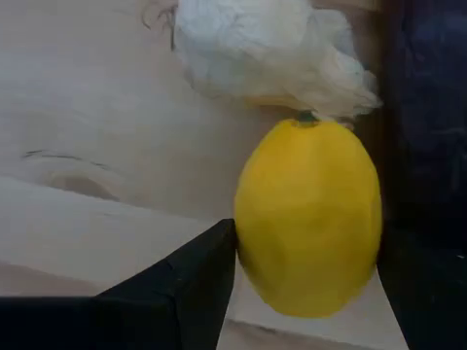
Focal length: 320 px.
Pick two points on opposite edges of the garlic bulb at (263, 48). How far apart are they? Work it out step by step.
Actual size ≈ 5.7 cm
Edges: (173, 31), (363, 67)
Size in pixels = sqrt((363 - 173)^2 + (67 - 31)^2) = 193 px
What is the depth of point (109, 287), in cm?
14.3
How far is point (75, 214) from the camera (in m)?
0.13
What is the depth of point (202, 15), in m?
0.08
